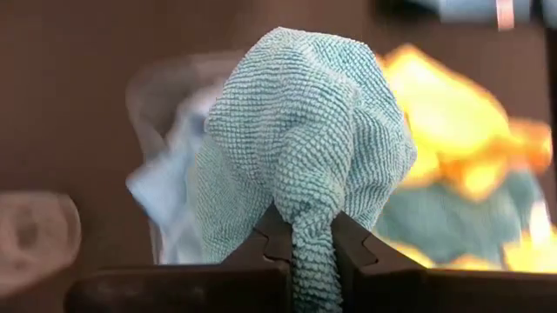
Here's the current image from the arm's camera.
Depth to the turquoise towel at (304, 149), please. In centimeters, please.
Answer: 9.0
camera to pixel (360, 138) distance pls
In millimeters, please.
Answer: 103
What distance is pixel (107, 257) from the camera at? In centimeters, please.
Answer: 28.7
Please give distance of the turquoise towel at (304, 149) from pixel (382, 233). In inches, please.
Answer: 10.4
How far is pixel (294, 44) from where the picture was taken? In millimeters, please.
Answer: 108
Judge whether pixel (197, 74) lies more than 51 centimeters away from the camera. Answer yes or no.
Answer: no
